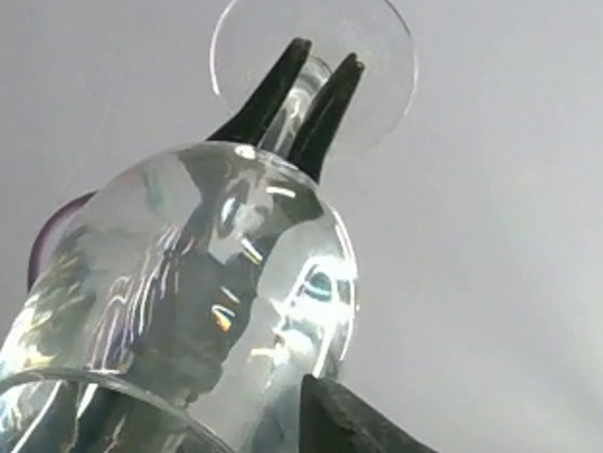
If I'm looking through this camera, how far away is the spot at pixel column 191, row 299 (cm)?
Depth: 15.0 cm.
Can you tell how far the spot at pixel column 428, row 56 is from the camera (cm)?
84.3 cm.
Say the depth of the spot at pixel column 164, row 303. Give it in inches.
5.8 in or so.
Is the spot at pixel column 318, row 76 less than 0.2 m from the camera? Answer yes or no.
no
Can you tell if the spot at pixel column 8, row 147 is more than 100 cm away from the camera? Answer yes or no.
no
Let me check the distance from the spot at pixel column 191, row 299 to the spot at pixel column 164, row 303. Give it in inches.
The distance is about 0.2 in.
